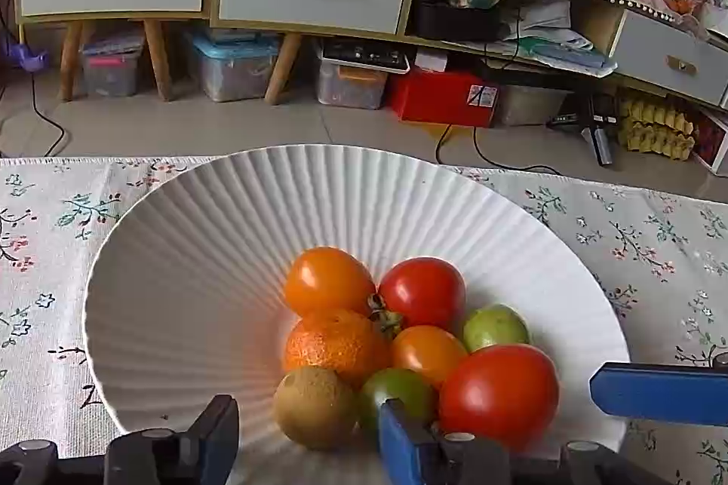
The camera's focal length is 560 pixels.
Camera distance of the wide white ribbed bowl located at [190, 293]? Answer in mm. 218
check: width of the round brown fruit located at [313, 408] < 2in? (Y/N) Y
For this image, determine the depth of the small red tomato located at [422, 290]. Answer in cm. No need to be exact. 22
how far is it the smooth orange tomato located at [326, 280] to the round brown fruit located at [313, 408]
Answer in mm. 65
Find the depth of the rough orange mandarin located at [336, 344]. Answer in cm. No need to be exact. 19
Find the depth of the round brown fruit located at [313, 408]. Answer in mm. 170
